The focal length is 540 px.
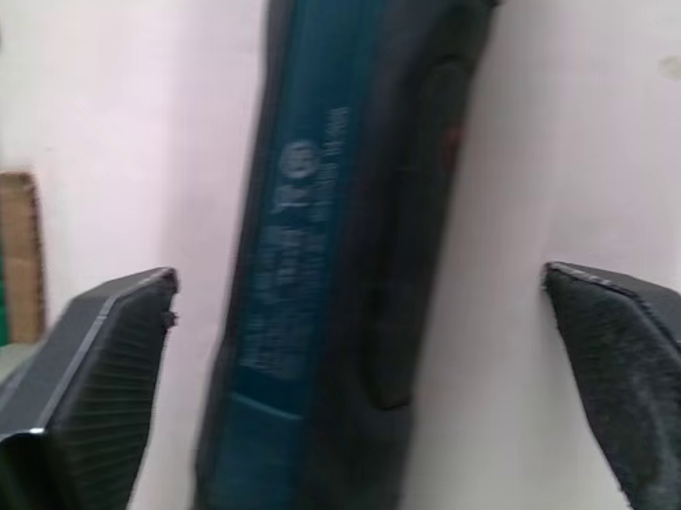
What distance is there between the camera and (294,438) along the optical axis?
0.089 m

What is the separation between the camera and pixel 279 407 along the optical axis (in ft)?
0.293

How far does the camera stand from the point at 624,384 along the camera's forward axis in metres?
0.077

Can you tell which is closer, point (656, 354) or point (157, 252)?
point (656, 354)

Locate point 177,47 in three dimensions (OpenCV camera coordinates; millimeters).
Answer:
(-38, -48, 123)

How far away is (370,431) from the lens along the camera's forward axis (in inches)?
3.57

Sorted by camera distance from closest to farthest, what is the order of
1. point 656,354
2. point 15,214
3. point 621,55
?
point 656,354, point 621,55, point 15,214

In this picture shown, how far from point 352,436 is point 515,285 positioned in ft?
0.141

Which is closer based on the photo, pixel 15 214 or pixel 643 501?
pixel 643 501

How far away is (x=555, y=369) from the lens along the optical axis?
103 millimetres

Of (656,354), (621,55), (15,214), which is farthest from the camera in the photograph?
(15,214)

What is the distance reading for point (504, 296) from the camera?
10.6cm

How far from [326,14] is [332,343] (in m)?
0.052

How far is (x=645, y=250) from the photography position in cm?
9.8

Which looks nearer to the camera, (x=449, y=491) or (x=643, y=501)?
(x=643, y=501)

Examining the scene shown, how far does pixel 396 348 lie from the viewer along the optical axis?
9.2 centimetres

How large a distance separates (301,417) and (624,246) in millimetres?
66

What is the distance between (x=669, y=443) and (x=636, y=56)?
67 mm

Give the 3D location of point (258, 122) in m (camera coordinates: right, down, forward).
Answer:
(-0.014, -0.023, 0.093)

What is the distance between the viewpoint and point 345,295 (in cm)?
8.5

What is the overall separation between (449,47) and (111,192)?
8.8 centimetres

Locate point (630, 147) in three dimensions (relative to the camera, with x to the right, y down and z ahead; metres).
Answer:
(0.053, -0.020, 0.098)
